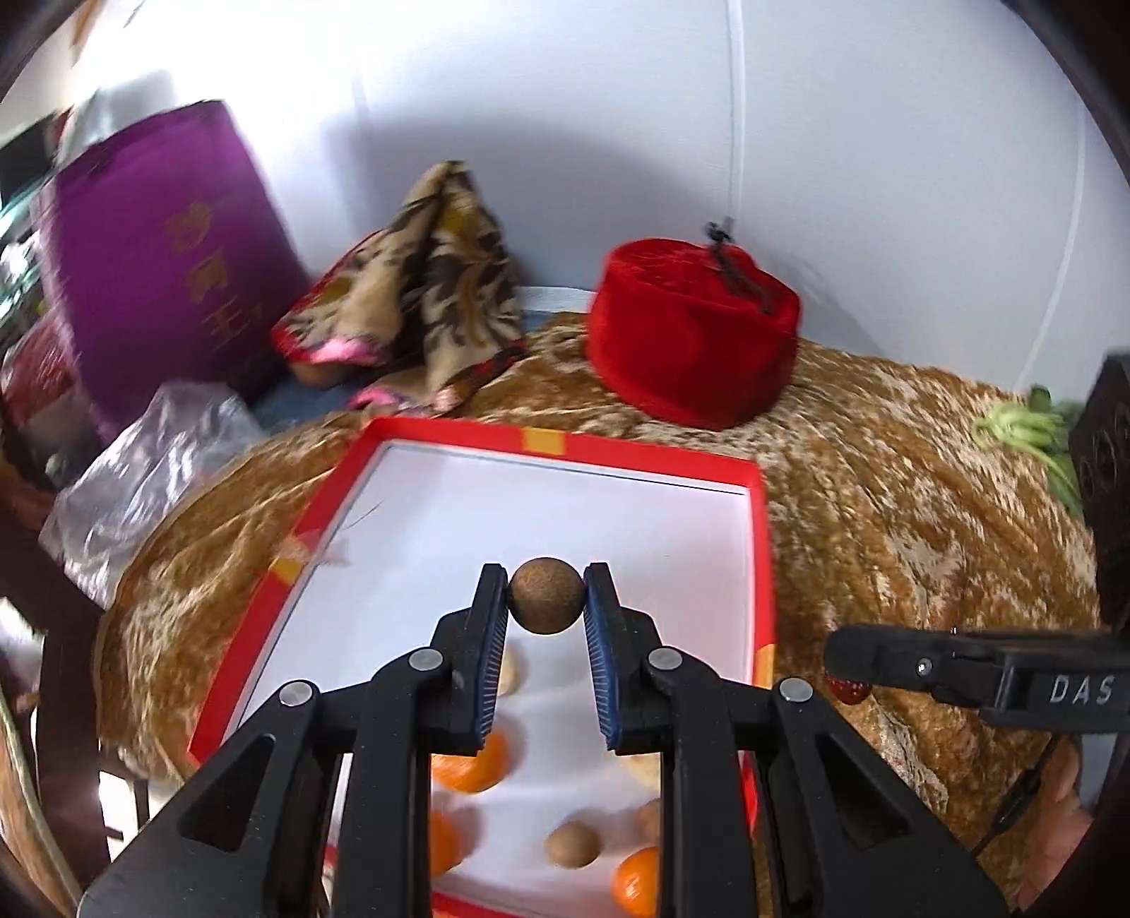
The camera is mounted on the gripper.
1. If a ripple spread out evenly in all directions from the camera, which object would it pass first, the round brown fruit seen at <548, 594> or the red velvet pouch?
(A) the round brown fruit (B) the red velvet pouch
(A) the round brown fruit
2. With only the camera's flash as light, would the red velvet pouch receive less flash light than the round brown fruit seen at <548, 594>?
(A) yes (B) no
(A) yes
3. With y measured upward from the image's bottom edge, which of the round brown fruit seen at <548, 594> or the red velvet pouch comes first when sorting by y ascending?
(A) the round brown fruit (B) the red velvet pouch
(A) the round brown fruit
